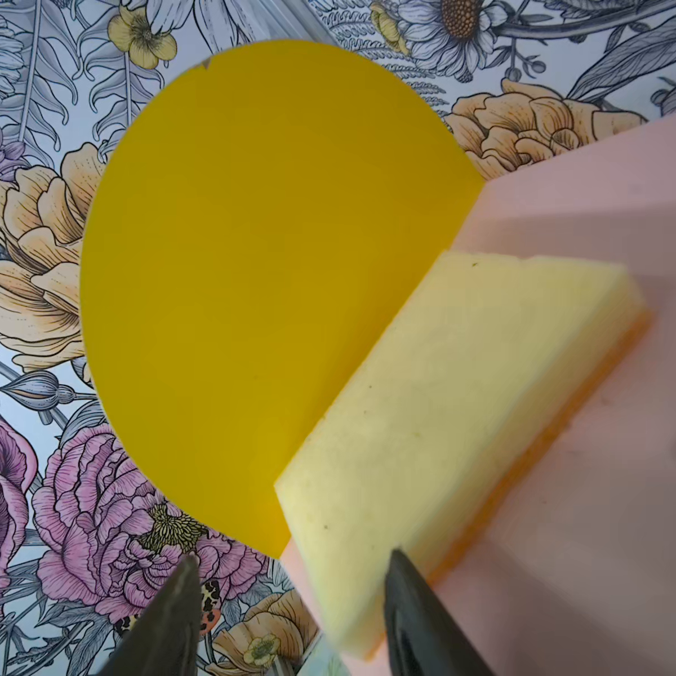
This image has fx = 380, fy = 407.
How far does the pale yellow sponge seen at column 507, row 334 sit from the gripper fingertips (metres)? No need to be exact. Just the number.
0.08

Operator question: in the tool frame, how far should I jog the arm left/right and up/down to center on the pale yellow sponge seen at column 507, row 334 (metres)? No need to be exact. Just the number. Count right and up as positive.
[0.06, 0.05]

